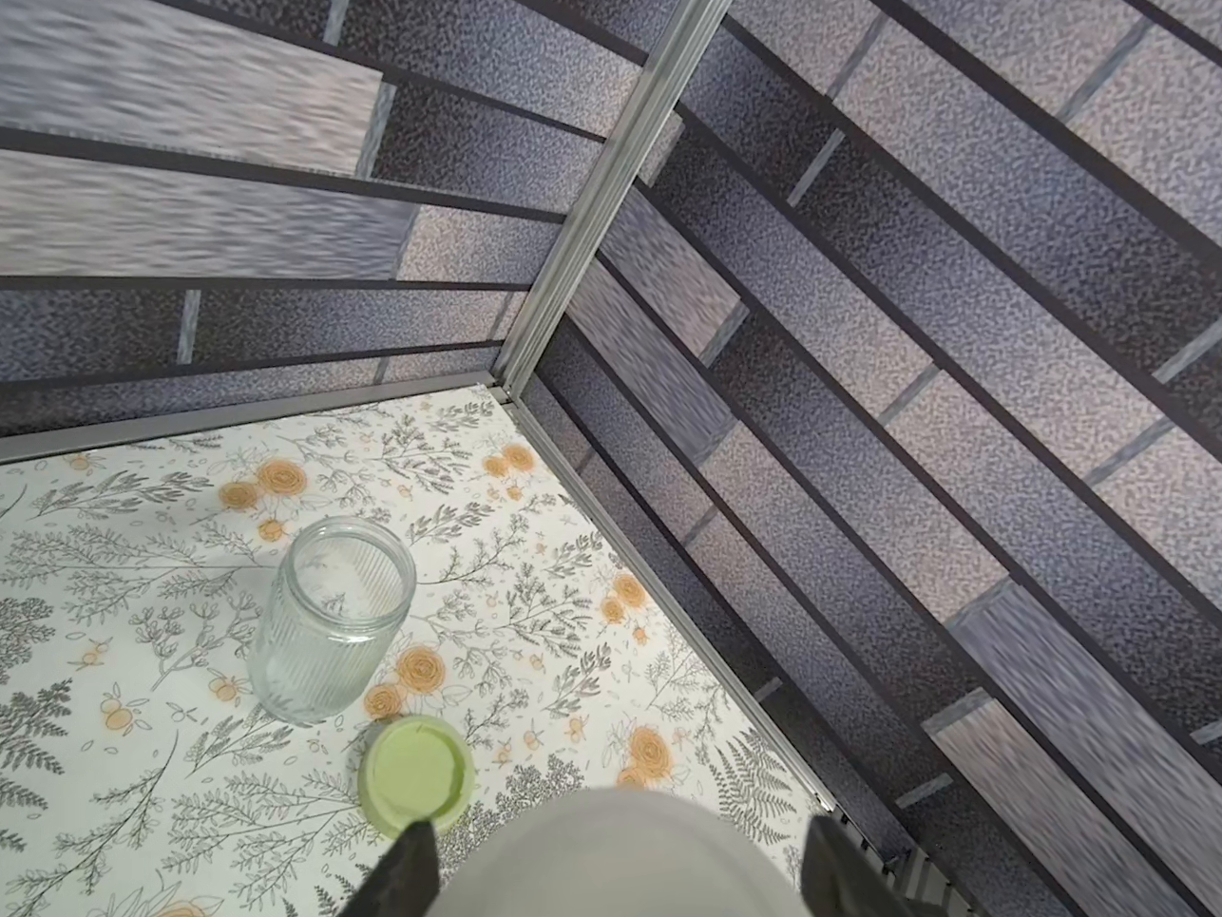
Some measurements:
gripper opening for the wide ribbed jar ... 7.2 cm
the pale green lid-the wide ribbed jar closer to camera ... the wide ribbed jar
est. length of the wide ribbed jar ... 13.4 cm
